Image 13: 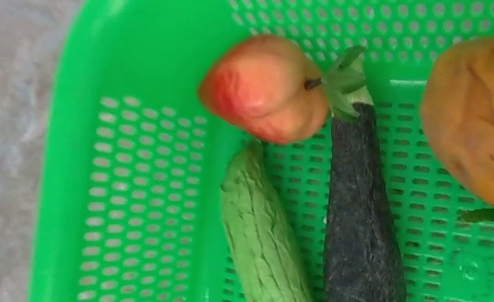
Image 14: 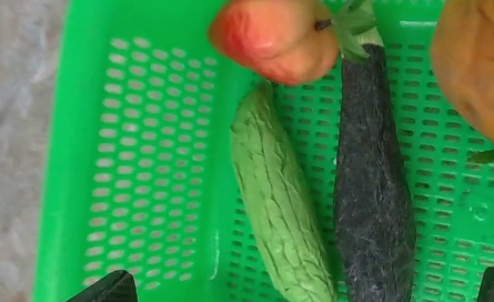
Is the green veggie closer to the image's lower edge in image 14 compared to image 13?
No
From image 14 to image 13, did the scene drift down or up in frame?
Down
